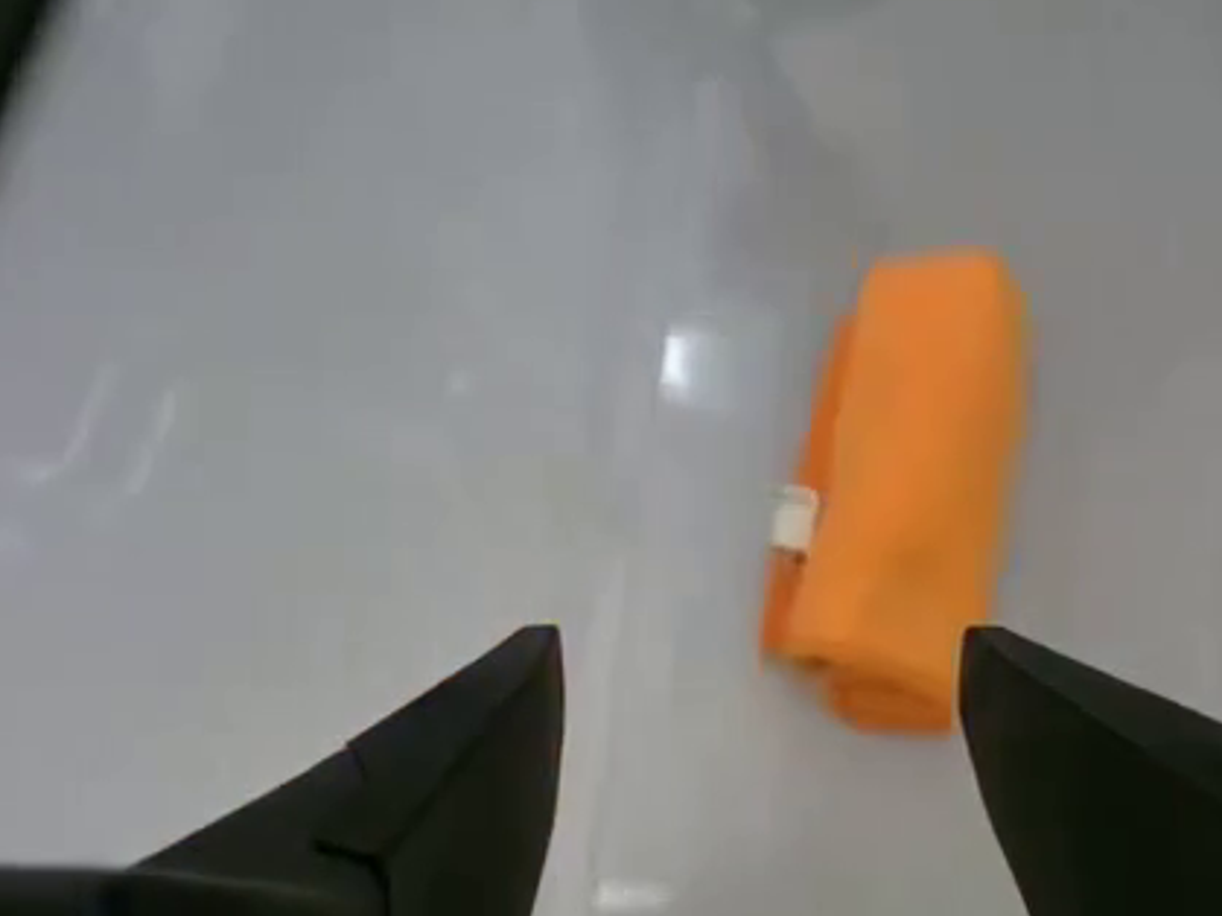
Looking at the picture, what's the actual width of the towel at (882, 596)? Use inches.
2.5in
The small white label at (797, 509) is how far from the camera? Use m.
0.293m
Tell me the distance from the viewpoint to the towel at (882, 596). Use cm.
26.7cm
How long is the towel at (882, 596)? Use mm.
156mm
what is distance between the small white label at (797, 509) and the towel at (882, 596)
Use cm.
4.1cm
